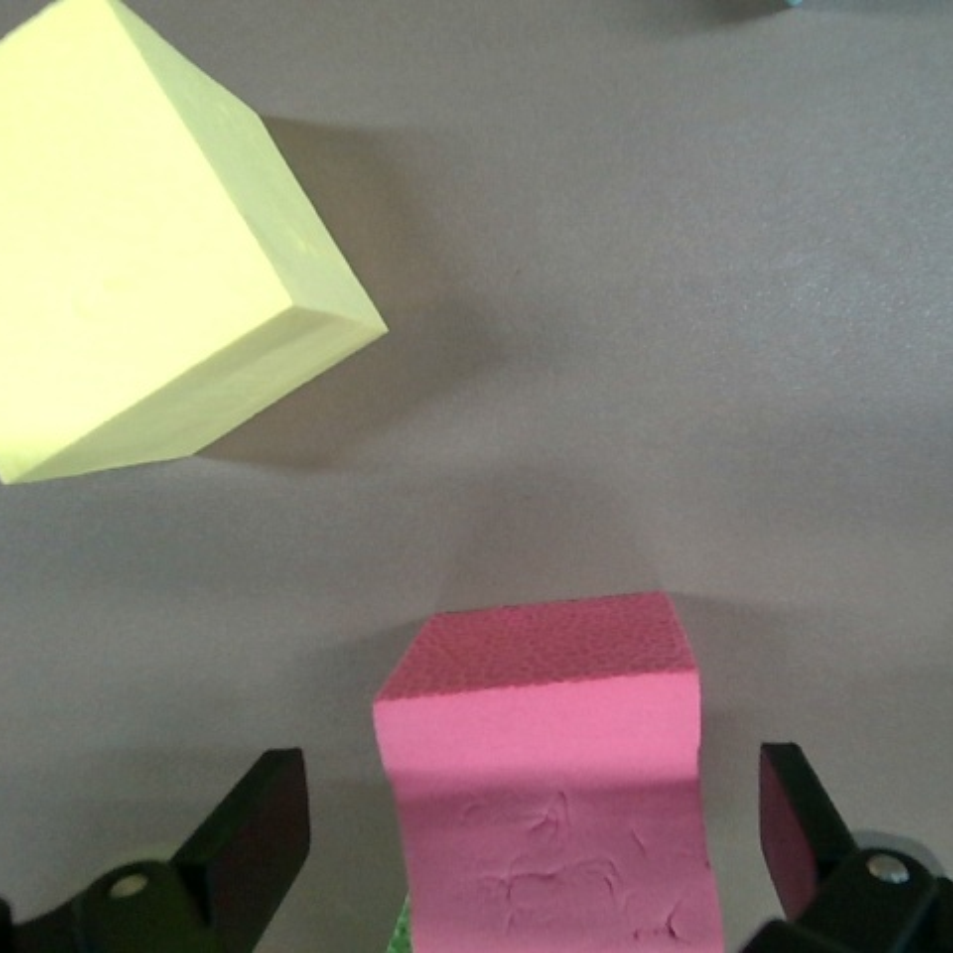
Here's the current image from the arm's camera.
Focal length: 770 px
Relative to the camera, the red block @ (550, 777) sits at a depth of 13.6 centimeters.
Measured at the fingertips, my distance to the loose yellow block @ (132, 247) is 12.3 centimeters.
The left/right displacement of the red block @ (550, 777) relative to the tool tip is 0.5 centimeters to the right.
